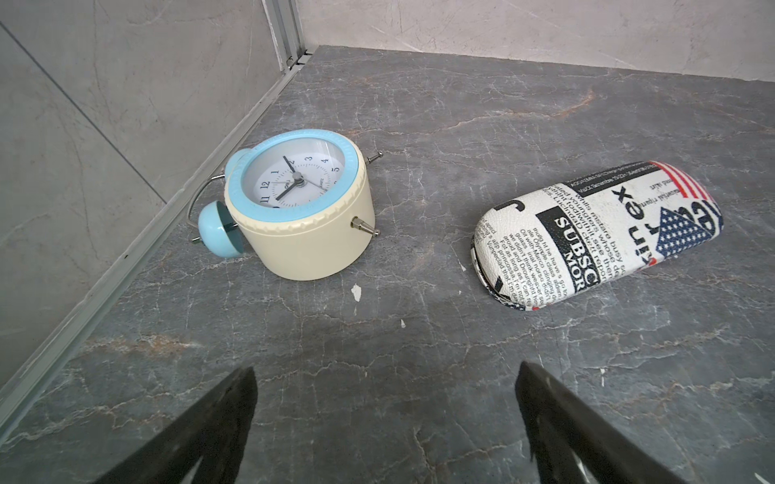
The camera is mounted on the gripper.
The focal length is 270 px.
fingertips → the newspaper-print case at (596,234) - 135 millimetres
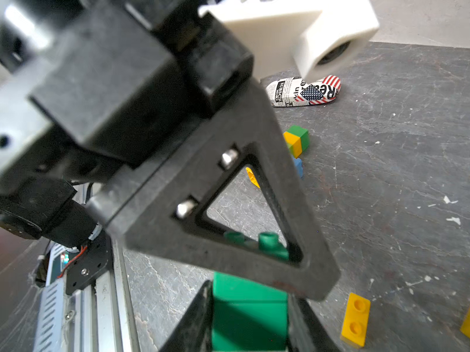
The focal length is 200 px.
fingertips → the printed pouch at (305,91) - 376 millimetres
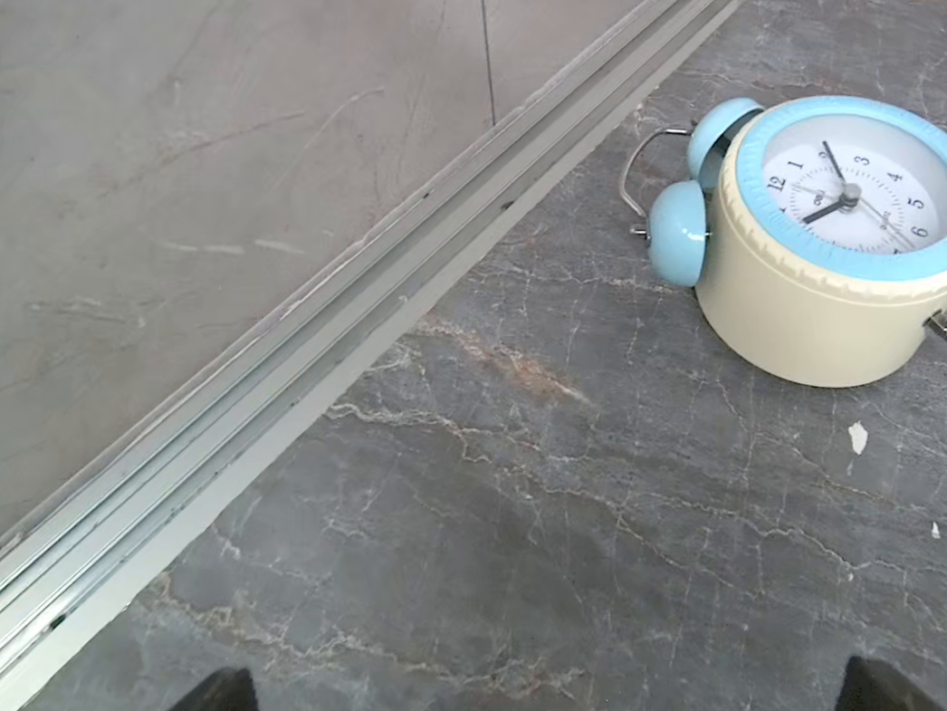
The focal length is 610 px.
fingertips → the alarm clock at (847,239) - 154 millimetres
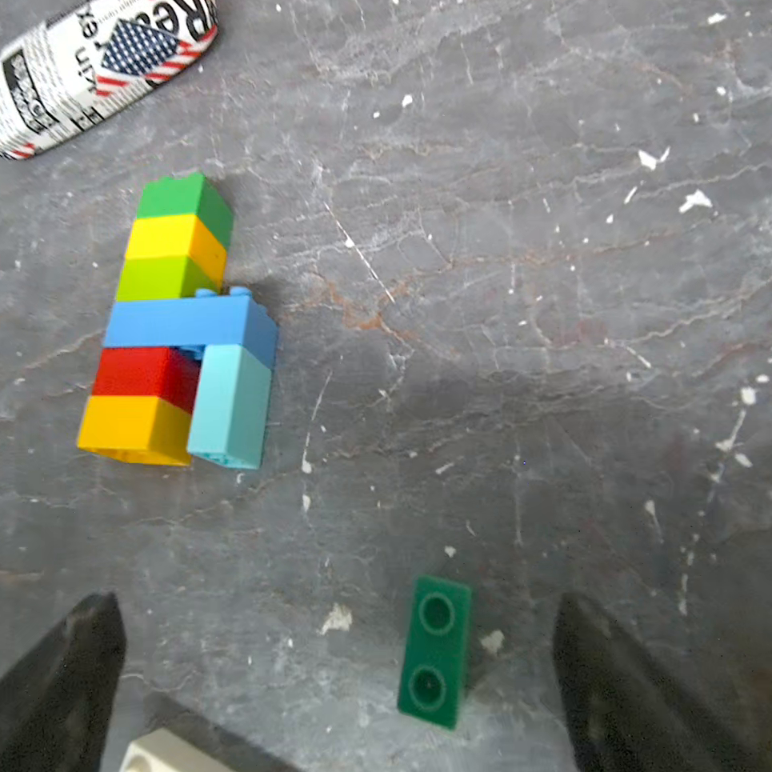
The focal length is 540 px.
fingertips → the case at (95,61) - 301 millimetres
